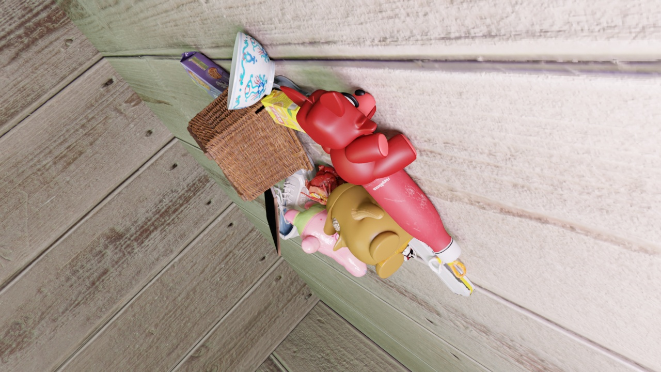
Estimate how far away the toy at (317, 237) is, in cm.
112.7
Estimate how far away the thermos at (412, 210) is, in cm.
85.3
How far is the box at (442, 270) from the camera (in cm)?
102.2
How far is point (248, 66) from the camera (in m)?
0.86
